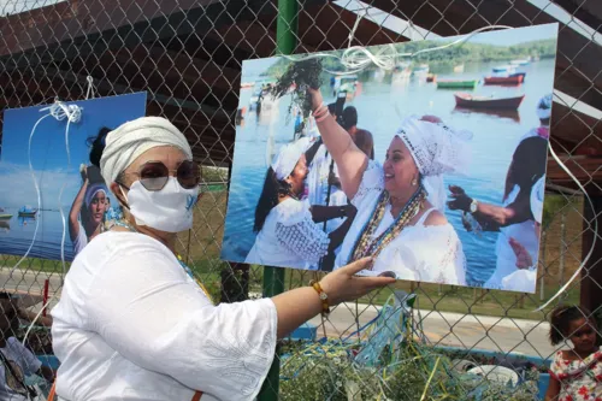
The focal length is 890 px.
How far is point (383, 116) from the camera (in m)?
2.12
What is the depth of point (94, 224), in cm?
287.3
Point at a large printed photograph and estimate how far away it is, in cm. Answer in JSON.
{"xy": [397, 161], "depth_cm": 209.2}
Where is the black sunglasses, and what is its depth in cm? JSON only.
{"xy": [161, 175], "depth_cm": 191.4}
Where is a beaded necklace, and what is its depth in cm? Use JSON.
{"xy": [177, 257], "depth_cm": 199.8}
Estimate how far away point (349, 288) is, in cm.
173.9
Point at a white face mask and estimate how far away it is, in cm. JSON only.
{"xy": [163, 206], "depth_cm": 192.6}
